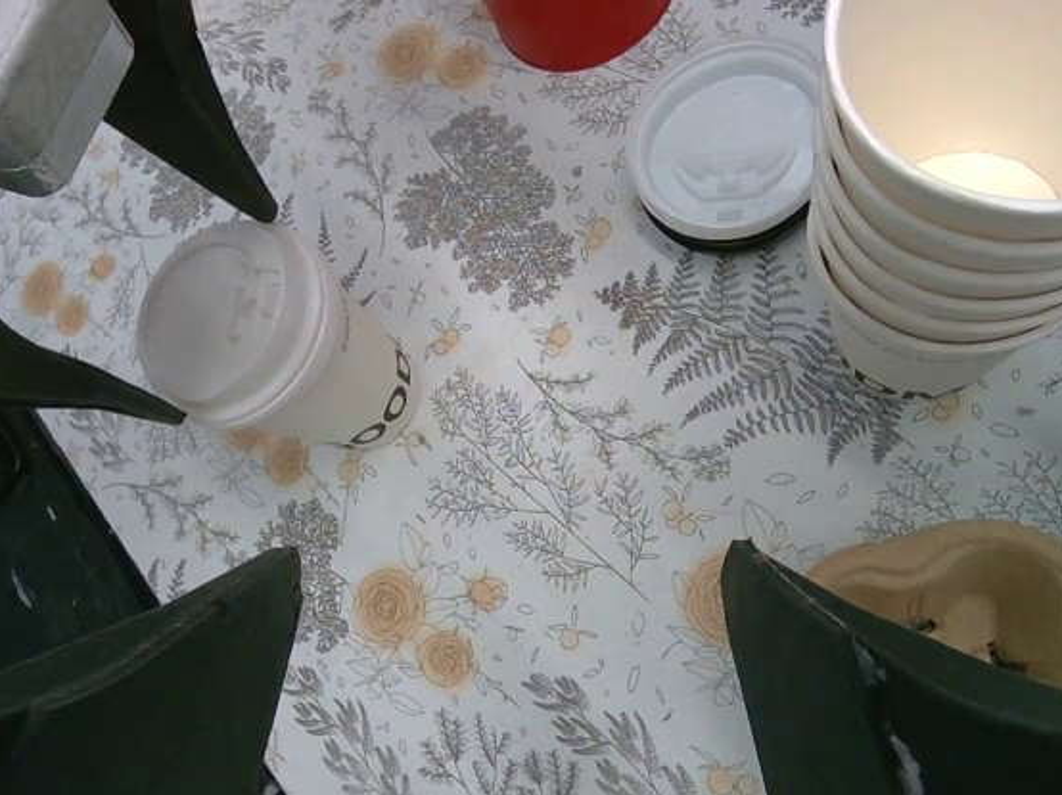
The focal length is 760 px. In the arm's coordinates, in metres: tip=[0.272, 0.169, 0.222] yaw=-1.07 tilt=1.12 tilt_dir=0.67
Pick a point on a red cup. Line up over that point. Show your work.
Red cup: at (549, 33)
Going straight down, the gripper lands at: (670, 607)
Gap right in the picture ≈ -0.045 m
Gap up in the picture ≈ 0.289 m
Picture right, in the arm's axes = (cos(yaw), sin(yaw)) = (cos(-1.07), sin(-1.07)) = (0.480, -0.877)
Picture up, in the arm's axes = (-sin(yaw), cos(yaw)) = (0.877, 0.480)
Move = gap right × picture right + gap up × picture up = -0.045 × (0.480, -0.877) + 0.289 × (0.877, 0.480) = (0.232, 0.178) m
Target = tip + move = (0.272, 0.169) + (0.232, 0.178) = (0.504, 0.347) m
Length of the move = √(0.232² + 0.178²) = 0.292 m
Lined up before moving (within 0.02 m)? 0.292 ≥ 0.02, so no
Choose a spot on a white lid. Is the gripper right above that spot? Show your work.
White lid: at (719, 144)
Going straight down, the gripper lands at: (670, 607)
Gap right in the picture ≈ 0.036 m
Gap up in the picture ≈ 0.204 m
Picture right, in the arm's axes = (cos(yaw), sin(yaw)) = (cos(-1.07), sin(-1.07)) = (0.480, -0.877)
Picture up, in the arm's axes = (-sin(yaw), cos(yaw)) = (0.877, 0.480)
Move = gap right × picture right + gap up × picture up = 0.036 × (0.480, -0.877) + 0.204 × (0.877, 0.480) = (0.196, 0.066) m
Target = tip + move = (0.272, 0.169) + (0.196, 0.066) = (0.468, 0.235) m
Length of the move = √(0.196² + 0.066²) = 0.207 m
Lined up (within 0.02 m)? 0.207 ≥ 0.02, so no
